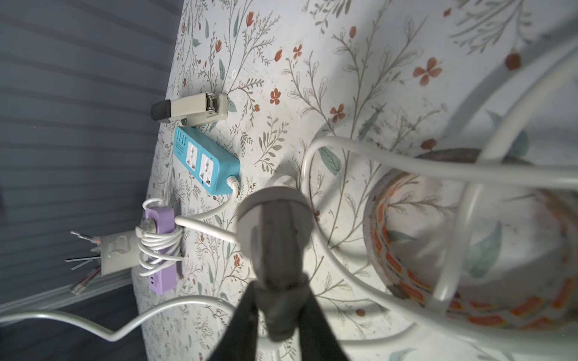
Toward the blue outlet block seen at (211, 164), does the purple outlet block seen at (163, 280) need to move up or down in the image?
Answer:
Up
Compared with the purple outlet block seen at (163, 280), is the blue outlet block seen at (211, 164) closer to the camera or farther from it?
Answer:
Closer
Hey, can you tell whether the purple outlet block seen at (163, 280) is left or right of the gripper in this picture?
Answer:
Left
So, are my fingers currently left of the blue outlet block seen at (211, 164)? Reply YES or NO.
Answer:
NO
